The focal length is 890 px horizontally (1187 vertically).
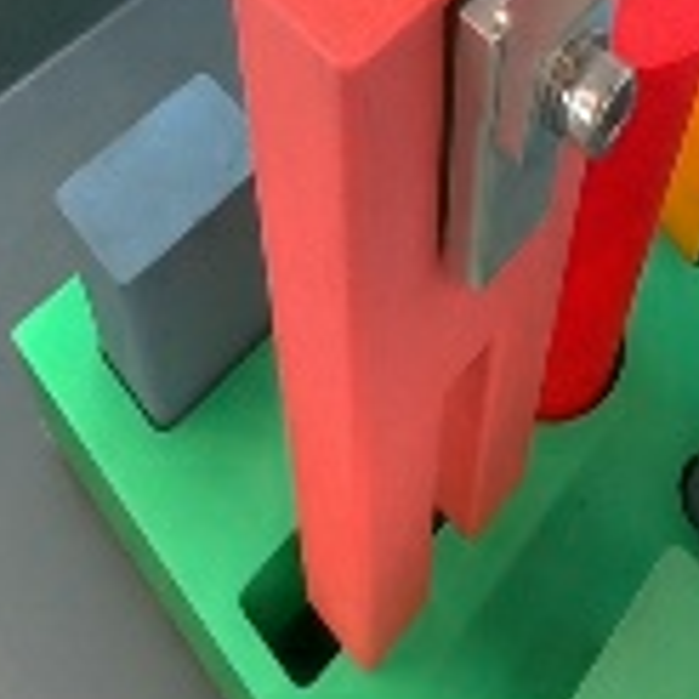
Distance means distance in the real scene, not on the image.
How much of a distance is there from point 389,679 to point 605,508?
7.0cm

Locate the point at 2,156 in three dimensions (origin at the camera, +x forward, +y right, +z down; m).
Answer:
(0.368, -0.142, -0.060)

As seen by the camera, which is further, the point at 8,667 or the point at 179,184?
the point at 8,667

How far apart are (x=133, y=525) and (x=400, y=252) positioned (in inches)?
5.53

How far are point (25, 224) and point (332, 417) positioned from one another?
0.233 metres

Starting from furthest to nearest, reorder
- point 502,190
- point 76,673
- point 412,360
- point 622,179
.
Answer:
point 76,673 > point 622,179 > point 412,360 > point 502,190

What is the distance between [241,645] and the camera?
22.8 cm

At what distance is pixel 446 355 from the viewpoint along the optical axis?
0.169m

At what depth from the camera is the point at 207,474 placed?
0.249 m

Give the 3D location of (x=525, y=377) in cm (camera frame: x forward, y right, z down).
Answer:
(20.9, 4.2, 0.5)

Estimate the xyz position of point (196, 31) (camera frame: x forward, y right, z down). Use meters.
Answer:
(0.400, -0.069, -0.108)

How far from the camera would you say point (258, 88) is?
0.123 m

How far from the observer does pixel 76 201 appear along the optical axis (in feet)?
0.738

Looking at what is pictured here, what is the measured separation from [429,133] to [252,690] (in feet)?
0.445

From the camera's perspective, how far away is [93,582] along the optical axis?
28.8cm

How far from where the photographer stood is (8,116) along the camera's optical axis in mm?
379

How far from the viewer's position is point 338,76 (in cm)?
10.7

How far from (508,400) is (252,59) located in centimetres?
10.8

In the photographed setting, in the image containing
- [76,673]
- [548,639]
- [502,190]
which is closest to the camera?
[502,190]

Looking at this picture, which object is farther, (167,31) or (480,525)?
(167,31)

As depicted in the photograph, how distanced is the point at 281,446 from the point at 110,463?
0.048 meters

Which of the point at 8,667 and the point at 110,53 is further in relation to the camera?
the point at 110,53

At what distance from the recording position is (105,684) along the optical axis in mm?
274
